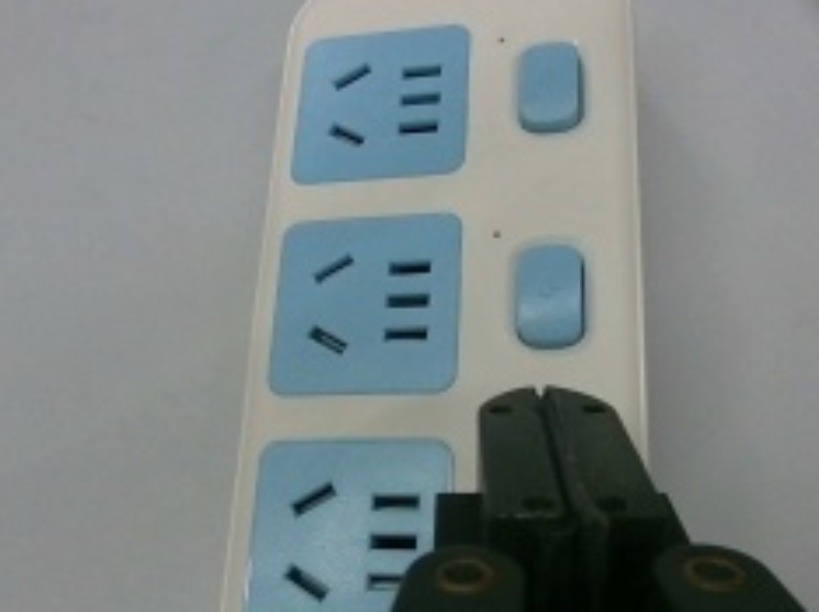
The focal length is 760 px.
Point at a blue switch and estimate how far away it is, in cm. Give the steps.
Location: (547, 267)
Opposite edges: (549, 246), (549, 347)
Size in pixels = 347 − 246 = 101 px
Actual size ≈ 1.8 cm
Depth = focal length × actual size ÷ size in pixels = 760 × 1.8 ÷ 101 = 13.5 cm
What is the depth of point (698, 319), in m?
0.155
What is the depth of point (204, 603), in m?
0.156
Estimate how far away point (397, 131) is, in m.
0.144
